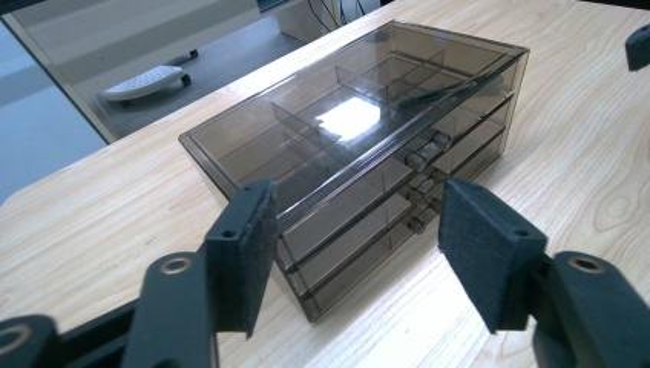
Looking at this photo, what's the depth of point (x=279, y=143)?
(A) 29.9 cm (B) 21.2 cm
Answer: A
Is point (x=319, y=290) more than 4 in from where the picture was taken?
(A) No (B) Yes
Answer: B
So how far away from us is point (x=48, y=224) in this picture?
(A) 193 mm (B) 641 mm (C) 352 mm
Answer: C
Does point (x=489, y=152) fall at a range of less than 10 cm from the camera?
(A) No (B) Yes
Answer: A
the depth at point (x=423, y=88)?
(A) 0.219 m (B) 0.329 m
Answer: B
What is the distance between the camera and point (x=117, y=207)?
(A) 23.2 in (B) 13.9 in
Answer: B
